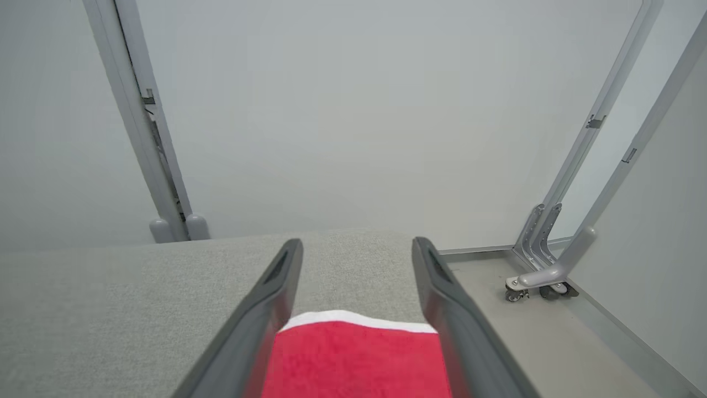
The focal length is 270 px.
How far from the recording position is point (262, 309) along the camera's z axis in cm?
7.9

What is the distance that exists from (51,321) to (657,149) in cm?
81.4

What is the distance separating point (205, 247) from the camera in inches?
13.98

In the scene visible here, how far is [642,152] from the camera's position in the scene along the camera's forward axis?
434mm

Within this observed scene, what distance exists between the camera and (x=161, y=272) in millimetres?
308

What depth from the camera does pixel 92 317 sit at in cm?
24.9

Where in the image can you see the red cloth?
(353, 359)

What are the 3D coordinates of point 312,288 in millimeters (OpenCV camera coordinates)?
(-45, 76, 303)

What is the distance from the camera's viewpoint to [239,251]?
351 mm

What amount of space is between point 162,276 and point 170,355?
0.360ft

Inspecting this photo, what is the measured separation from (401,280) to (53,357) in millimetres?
330

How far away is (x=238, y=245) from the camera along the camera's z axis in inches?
14.36

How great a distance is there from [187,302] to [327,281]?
0.474 ft

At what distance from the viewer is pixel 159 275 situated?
11.99 inches

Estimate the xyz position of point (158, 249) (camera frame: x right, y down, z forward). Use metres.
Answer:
(-0.250, 0.037, 0.346)
